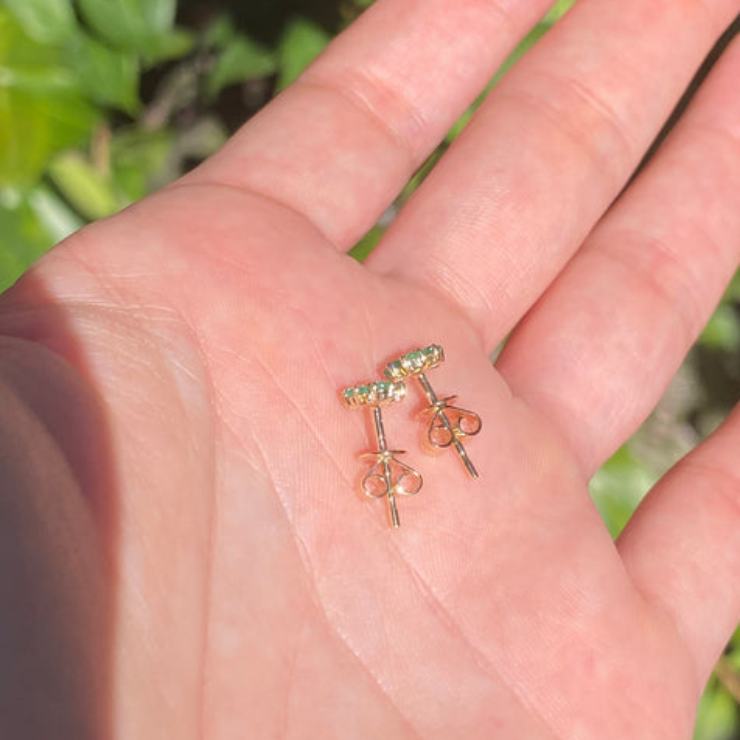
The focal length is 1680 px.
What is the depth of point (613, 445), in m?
0.195
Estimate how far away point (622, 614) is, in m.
0.173
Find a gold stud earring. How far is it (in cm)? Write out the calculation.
Location: (384, 459)
Edge pixels: (370, 383), (398, 524)
Apparent size = sqrt((398 - 370)**2 + (524 - 383)**2) = 144 px
Real size ~ 1.5 cm
Distance = focal length * real size / apparent size = 1680 * 1.5 / 144 = 17.5 cm
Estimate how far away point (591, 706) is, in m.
0.168
